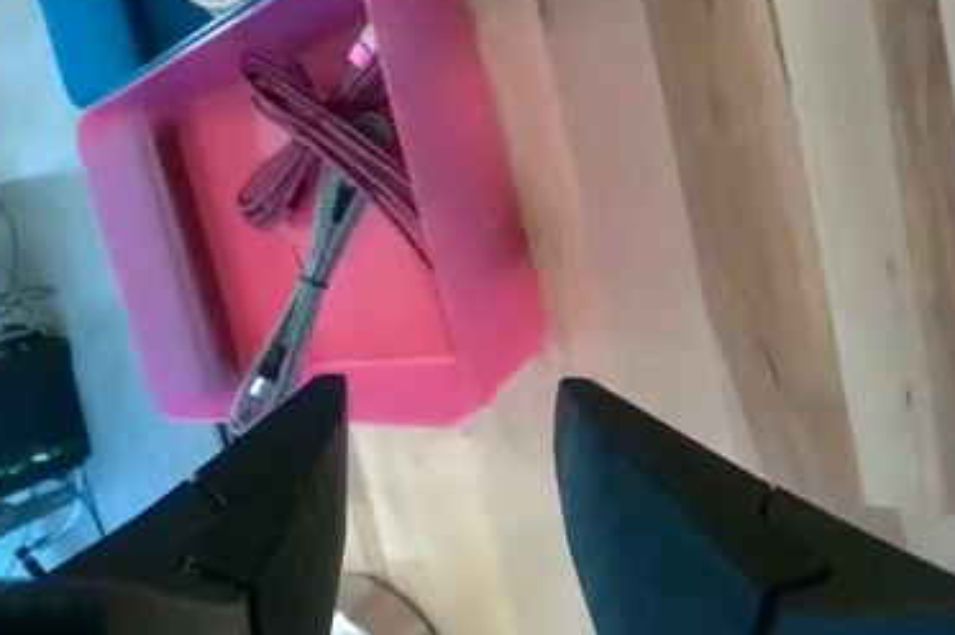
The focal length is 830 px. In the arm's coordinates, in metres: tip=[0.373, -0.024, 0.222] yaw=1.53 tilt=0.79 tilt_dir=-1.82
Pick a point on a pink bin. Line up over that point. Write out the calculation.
Pink bin: at (206, 267)
Spot straight below the gripper: (897, 248)
Error right in the picture ≈ -0.380 m
Error up in the picture ≈ -0.052 m
Picture right, in the arm's axes = (cos(yaw), sin(yaw)) = (cos(1.53), sin(1.53)) = (0.041, 0.999)
Picture up, in the arm's axes = (-sin(yaw), cos(yaw)) = (-0.999, 0.041)
Move = error right · picture right + error up · picture up = -0.380 · (0.041, 0.999) + (-0.052) · (-0.999, 0.041) = (0.036, -0.382) m
New position = tip + move = (0.373, -0.024) + (0.036, -0.382) = (0.409, -0.406) m
Length of the move = √(0.036² + (-0.382)²) = 0.384 m
Lined up before moving (within 0.02 m)? 0.384 ≥ 0.02, so no
